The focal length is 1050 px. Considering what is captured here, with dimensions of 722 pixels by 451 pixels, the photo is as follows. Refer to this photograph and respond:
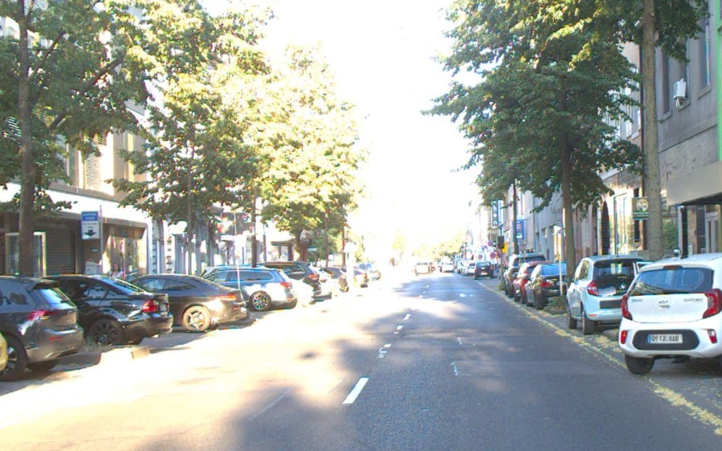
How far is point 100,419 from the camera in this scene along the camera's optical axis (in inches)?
443

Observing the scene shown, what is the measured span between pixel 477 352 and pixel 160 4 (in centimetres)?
755

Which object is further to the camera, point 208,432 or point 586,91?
point 586,91

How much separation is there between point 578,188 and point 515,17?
1207 cm

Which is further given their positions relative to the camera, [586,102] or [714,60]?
[586,102]

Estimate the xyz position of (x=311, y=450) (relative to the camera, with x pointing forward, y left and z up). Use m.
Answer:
(8.66, 0.41, -1.76)

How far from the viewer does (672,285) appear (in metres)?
14.5

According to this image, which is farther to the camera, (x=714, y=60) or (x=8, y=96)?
(x=714, y=60)

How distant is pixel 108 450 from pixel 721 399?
248 inches

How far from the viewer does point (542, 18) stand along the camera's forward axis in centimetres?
1697

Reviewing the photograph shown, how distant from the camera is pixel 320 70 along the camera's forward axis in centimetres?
5164

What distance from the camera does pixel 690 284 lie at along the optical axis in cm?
1333

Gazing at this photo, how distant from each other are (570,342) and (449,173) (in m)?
10.8

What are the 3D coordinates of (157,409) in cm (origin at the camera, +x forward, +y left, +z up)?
(1191, 224, -195)

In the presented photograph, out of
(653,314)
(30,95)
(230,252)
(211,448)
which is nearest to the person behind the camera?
(211,448)

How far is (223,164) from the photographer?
30.5 m

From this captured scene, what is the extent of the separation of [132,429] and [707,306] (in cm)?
704

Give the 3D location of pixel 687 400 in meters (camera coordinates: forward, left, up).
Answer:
(11.32, -3.59, -1.84)

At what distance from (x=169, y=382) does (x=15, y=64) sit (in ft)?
23.5

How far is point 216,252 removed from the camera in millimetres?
57877

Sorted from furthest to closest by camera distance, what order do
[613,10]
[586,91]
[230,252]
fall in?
[230,252] → [586,91] → [613,10]

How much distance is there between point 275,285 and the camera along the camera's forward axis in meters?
37.6

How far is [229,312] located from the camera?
26.7 meters
